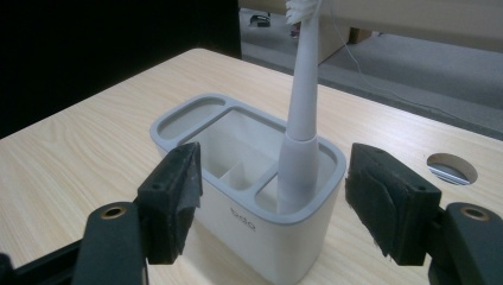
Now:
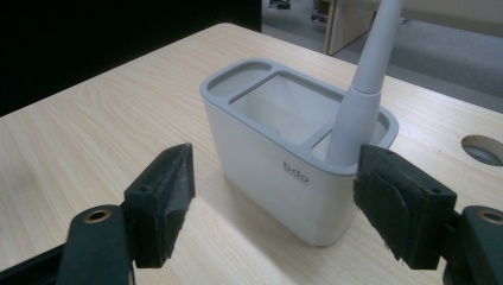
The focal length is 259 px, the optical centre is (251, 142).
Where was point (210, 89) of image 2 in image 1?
[160, 131]
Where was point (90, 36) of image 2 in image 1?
[65, 64]
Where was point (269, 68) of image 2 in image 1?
[224, 103]
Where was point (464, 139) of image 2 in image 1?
[430, 158]
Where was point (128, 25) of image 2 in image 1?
[105, 52]
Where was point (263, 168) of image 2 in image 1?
[217, 210]
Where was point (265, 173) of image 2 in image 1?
[219, 216]
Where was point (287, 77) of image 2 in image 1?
[242, 112]
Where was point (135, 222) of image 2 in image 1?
on the gripper
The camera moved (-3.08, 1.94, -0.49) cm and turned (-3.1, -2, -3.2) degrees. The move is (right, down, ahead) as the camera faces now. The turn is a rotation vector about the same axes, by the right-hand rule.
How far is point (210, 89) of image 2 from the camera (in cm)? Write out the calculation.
Same point in image 1: (160, 131)
Lens distortion: small
With the camera's turn undone = (160, 131) rotated by (3.1, 2, 3.2) degrees = (171, 112)
Parallax in x = 171 - 210 = -39 px
Pixels from centre = 171 - 251 = -80 px
Depth = (focal length × move right - pixels from centre × move ahead) / parallax = (259 × (-3.08) - (-80) × (-0.49)) / (-39) = (-797.72 - 39.2) / (-39) = -836.92 / (-39) = 21.5 cm
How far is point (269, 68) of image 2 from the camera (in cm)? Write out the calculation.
Same point in image 1: (224, 103)
Lens distortion: small
With the camera's turn undone = (224, 103) rotated by (3.1, 2, 3.2) degrees = (236, 87)
Parallax in x = 236 - 269 = -33 px
Pixels from centre = 236 - 251 = -15 px
Depth = (focal length × move right - pixels from centre × move ahead) / parallax = (259 × (-3.08) - (-15) × (-0.49)) / (-33) = (-797.72 - 7.35) / (-33) = -805.07 / (-33) = 24.4 cm
